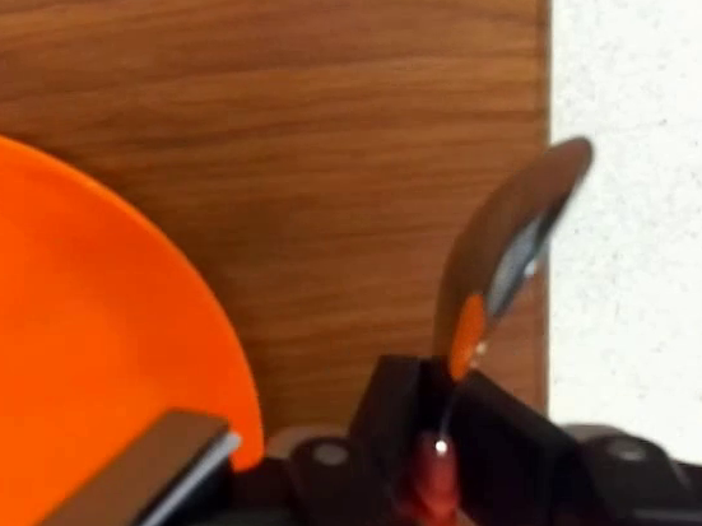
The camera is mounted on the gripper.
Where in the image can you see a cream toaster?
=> Not found
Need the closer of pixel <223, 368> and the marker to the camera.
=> Not in view
Checking: how far is pixel <486, 359> from pixel <524, 41> (cm)? Don't use digits.
=> Nine centimetres
Locate the spoon with one point.
=> <508, 236>
What is the true 3D distance from pixel <126, 380> to pixel <189, 349> (cm)? Don't use digits.
=> Two centimetres
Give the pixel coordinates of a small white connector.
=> Not in frame
